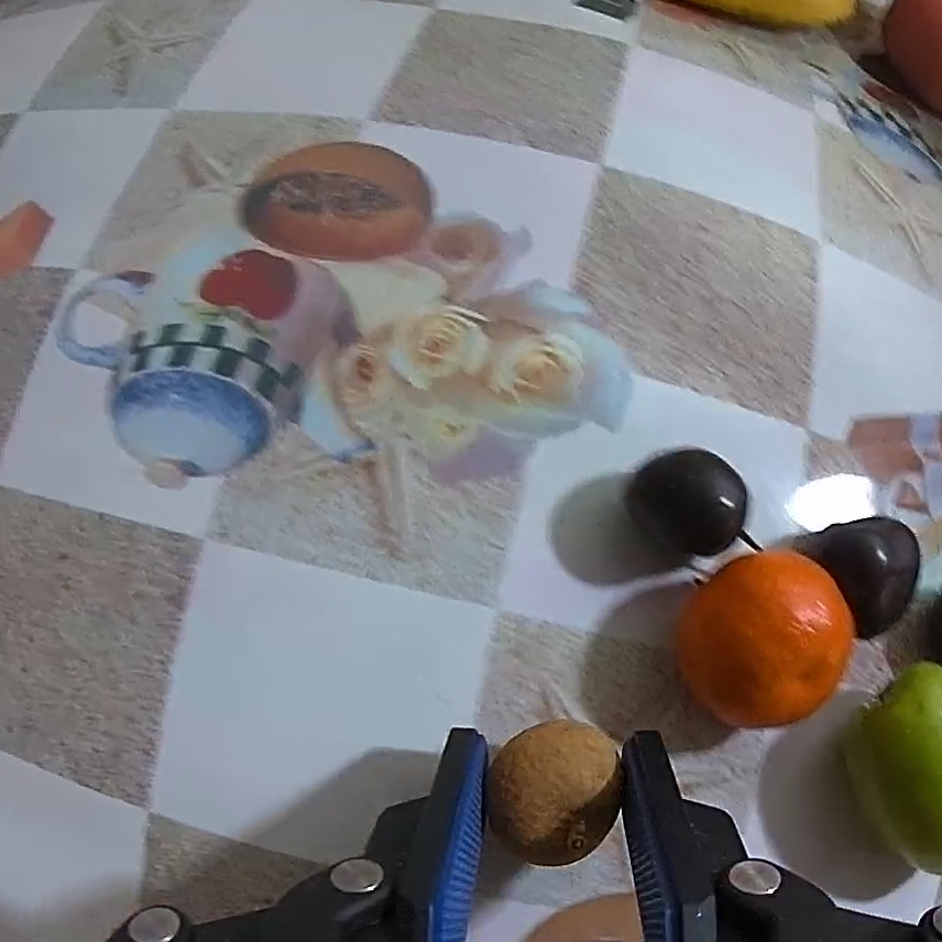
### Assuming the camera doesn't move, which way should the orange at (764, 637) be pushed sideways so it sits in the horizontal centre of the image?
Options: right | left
left

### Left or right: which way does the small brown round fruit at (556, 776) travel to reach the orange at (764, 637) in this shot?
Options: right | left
right

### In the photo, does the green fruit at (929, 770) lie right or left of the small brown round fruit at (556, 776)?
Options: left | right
right

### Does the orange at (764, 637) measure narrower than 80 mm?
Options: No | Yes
Yes

